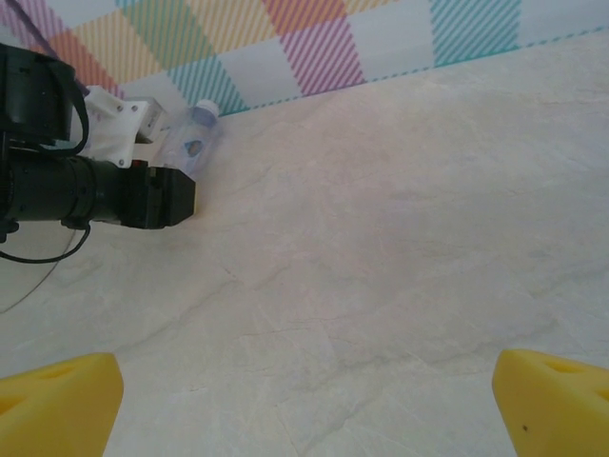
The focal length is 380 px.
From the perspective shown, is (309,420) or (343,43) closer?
(309,420)

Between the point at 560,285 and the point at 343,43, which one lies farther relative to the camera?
the point at 343,43

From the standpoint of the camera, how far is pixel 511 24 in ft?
1.319

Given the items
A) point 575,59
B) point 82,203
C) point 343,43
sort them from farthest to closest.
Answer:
point 343,43, point 575,59, point 82,203

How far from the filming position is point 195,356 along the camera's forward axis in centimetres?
34.1

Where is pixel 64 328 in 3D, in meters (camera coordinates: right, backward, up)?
(-0.269, -0.423, -0.113)

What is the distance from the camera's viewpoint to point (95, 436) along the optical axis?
0.273ft

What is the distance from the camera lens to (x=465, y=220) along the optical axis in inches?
12.52

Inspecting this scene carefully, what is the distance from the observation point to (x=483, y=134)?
360 millimetres

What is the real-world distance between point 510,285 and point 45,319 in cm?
49.6

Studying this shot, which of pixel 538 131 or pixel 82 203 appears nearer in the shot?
pixel 82 203

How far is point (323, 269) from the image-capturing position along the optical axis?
343 millimetres

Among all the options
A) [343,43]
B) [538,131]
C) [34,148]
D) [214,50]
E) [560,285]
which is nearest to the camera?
[560,285]

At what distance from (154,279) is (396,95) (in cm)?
34.6

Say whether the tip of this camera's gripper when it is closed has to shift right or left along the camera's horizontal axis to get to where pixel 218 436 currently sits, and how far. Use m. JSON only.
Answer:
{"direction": "left", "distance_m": 0.066}

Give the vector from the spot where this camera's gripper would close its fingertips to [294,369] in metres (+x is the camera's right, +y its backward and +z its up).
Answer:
(-0.006, -0.208, -0.078)

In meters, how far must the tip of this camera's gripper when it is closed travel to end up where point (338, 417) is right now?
0.206

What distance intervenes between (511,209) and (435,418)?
0.177m

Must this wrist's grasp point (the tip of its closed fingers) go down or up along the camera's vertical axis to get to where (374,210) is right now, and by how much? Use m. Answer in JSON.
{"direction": "up", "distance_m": 0.053}

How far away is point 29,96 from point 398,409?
341mm

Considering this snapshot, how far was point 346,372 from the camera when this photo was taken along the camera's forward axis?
0.286m

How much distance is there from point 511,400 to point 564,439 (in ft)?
0.054

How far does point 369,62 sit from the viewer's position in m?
0.462

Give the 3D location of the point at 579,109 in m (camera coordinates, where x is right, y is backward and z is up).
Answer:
(0.254, -0.335, 0.109)

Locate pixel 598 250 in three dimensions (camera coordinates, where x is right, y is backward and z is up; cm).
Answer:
(21.6, -26.8, -1.5)

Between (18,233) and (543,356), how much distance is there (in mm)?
569

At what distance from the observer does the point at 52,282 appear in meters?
0.477
